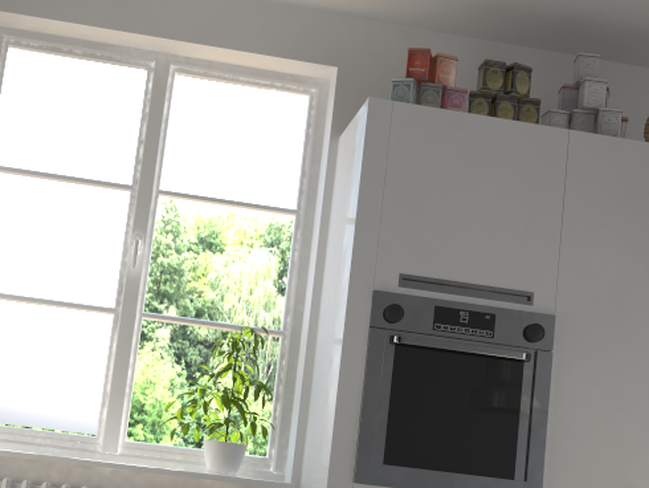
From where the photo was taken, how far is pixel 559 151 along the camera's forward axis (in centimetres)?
395

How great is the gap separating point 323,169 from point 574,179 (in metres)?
0.94

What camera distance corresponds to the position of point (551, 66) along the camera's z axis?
456cm

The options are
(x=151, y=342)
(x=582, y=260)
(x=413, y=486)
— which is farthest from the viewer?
(x=151, y=342)

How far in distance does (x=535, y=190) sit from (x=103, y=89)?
1.66 m

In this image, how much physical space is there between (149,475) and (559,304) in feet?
4.94

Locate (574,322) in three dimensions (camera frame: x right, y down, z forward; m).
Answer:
(0.81, 0.26, 3.85)

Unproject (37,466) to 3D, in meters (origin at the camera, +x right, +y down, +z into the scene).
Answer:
(-0.98, 0.75, 3.94)

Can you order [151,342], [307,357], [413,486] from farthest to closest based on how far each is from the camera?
1. [151,342]
2. [307,357]
3. [413,486]

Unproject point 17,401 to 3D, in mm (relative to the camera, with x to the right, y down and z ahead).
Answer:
(-1098, 562, 4153)

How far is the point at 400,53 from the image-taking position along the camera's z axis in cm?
446

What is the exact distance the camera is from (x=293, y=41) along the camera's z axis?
4.39 m

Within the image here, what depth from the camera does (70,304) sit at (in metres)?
4.23

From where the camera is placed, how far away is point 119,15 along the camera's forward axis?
4.28m

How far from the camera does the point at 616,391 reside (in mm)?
3830

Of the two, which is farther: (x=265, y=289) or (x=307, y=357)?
(x=265, y=289)

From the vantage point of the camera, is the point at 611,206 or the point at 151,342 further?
the point at 151,342

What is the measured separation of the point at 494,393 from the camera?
3753 mm

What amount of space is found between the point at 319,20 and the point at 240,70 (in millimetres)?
356

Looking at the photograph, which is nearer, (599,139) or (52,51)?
(599,139)

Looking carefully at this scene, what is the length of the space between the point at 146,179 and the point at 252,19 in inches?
28.0

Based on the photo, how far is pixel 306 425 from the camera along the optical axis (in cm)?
413

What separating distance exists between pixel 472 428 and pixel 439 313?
1.25ft
